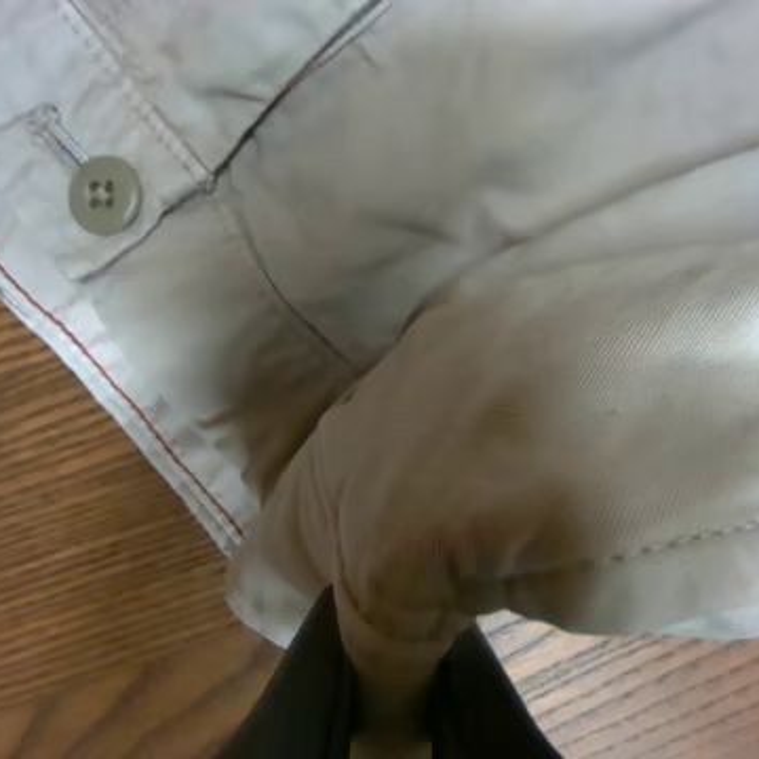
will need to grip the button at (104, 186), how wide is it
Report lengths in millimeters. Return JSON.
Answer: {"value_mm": 18}
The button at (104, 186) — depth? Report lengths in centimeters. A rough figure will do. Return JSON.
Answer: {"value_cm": 16}
